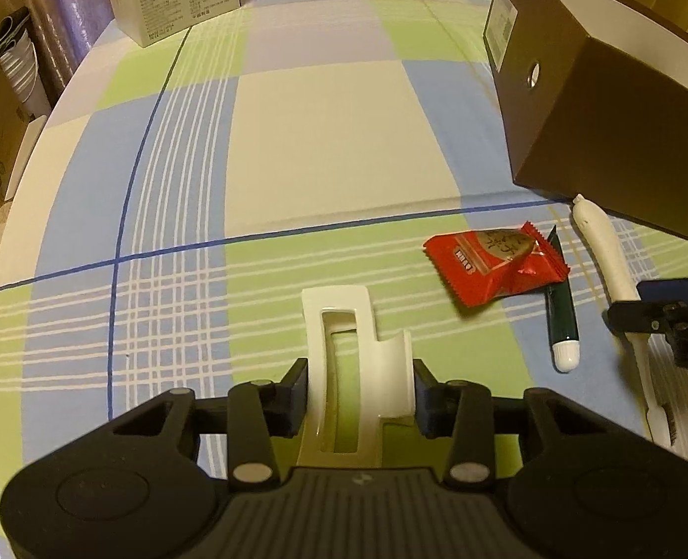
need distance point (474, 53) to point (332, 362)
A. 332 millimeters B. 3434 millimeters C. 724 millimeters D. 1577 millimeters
A

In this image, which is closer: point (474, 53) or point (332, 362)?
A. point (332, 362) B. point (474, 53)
A

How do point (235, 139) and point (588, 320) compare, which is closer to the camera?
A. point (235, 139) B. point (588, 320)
B

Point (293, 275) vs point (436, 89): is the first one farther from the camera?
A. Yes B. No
B

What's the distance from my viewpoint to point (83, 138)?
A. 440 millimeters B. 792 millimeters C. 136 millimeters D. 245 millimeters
D

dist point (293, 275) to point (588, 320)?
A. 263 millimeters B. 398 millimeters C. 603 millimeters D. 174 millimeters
D

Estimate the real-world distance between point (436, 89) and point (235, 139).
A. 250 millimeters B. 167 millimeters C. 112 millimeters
B

